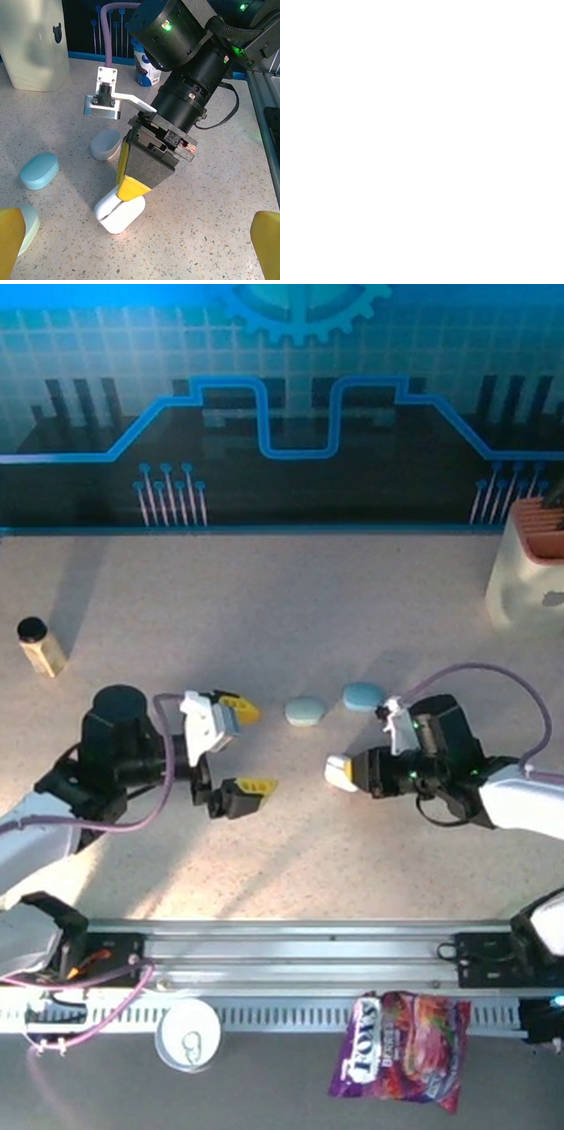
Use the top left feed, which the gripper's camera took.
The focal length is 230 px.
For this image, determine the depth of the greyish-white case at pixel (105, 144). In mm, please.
approximately 364 mm
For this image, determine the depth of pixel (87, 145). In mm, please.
approximately 398 mm
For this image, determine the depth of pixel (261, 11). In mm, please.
approximately 212 mm
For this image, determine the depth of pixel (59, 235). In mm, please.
approximately 272 mm
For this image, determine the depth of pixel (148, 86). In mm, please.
approximately 570 mm
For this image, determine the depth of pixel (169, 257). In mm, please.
approximately 258 mm
